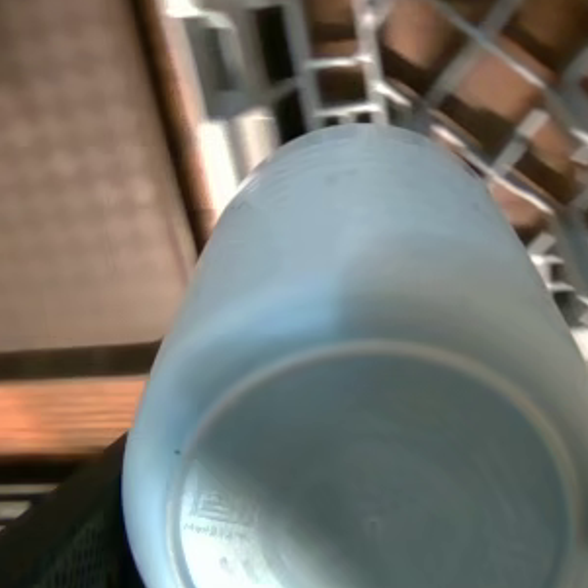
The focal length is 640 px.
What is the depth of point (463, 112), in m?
0.268
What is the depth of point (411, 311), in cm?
7.1
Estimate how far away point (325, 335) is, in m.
0.070
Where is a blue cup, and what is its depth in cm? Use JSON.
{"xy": [364, 383], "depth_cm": 6.9}
